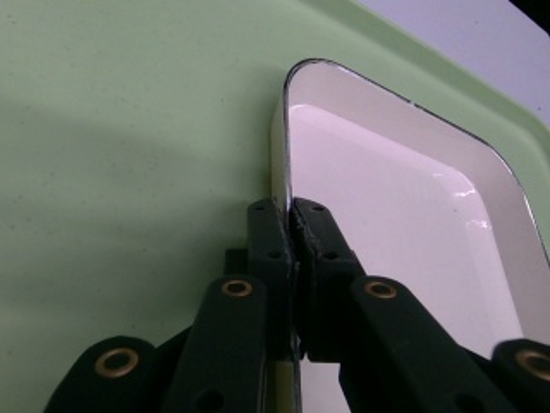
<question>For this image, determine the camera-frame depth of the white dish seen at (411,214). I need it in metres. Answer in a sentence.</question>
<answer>The white dish seen at (411,214) lies at roughly 0.173 metres from the camera.</answer>
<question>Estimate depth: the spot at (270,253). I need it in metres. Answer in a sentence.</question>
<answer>In this image, the depth of the spot at (270,253) is roughly 0.079 metres.</answer>
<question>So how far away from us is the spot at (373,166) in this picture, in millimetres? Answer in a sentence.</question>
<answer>The spot at (373,166) sits 170 millimetres from the camera.</answer>
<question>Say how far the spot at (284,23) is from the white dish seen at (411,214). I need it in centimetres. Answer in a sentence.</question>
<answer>Going straight from the spot at (284,23) to the white dish seen at (411,214) covers 10.6 centimetres.</answer>
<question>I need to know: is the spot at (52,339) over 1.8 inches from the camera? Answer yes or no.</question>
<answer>Yes.</answer>
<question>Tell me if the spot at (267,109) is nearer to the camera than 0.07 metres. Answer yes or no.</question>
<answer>No.</answer>
